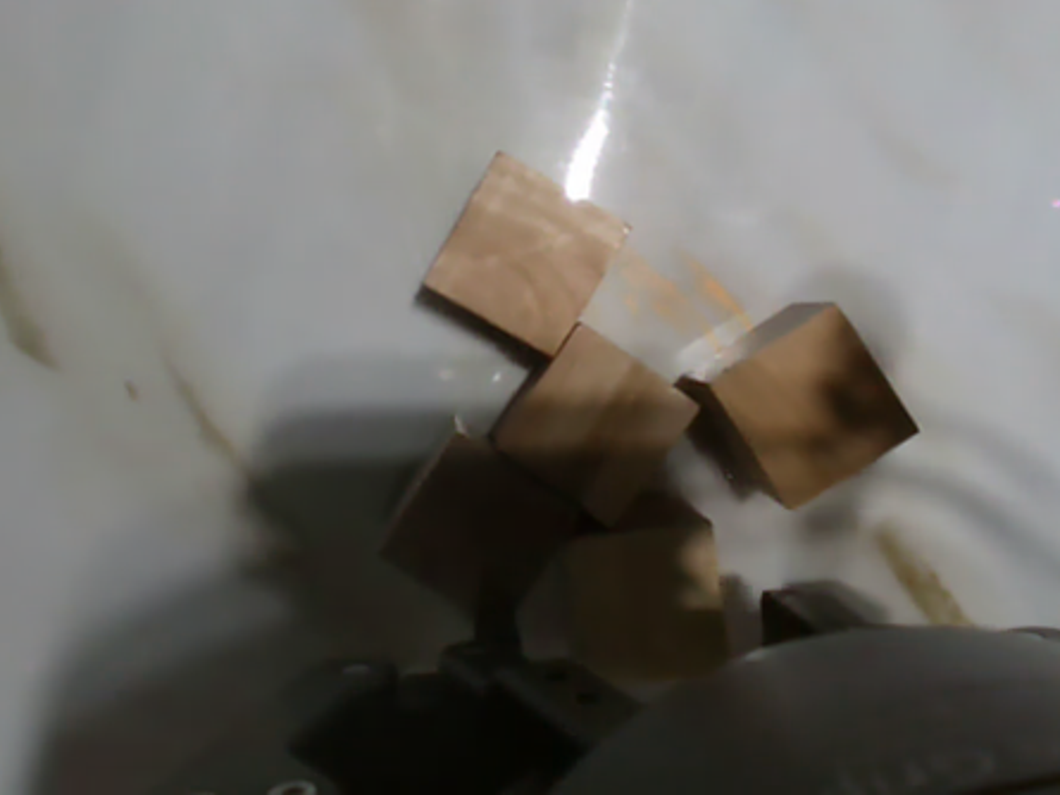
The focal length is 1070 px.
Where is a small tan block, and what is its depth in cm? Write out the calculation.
Pixel: (520, 267)
Edges: (459, 217), (592, 293)
Size in the image = √((592 − 459)² + (293 − 217)²) = 153 px
Actual size ≈ 2.9 cm
Depth = focal length × actual size ÷ size in the image = 1070 × 2.9 ÷ 153 = 20.3 cm
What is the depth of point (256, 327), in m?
0.236
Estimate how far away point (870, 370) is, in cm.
20.9
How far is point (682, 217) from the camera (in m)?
0.235
